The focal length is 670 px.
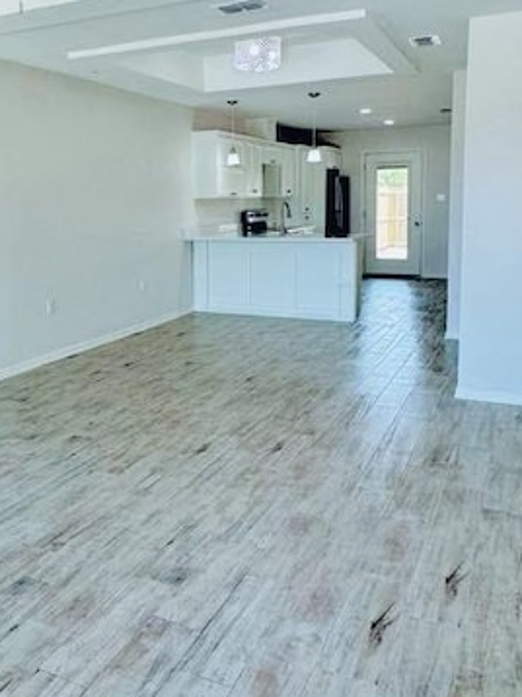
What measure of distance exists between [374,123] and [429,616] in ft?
28.6

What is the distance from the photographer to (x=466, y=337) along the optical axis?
15.4 feet

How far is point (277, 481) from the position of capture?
3405 mm

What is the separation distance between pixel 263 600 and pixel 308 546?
1.41 feet

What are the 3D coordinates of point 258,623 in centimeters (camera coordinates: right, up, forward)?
(-3, -88, 231)

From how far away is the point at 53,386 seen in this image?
4.92 metres

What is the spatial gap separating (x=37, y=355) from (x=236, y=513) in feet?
9.88

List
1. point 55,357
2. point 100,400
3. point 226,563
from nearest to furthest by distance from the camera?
1. point 226,563
2. point 100,400
3. point 55,357

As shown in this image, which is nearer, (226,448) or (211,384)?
(226,448)

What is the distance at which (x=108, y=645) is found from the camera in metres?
2.15

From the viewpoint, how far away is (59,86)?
5.26m

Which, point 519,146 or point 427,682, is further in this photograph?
point 519,146

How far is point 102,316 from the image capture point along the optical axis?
6227 mm

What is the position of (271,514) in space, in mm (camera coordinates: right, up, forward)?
(20, -704, 3065)

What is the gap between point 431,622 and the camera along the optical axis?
2.37m

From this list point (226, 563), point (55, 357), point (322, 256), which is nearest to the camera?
point (226, 563)

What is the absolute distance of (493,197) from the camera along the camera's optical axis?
176 inches

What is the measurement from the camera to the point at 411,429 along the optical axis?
4.18 meters

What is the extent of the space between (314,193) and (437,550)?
305 inches

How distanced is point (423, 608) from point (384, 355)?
143 inches

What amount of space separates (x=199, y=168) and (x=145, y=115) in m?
1.16

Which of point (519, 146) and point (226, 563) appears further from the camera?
point (519, 146)

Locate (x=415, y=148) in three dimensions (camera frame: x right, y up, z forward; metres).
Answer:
(2.38, 3.24, 10.75)
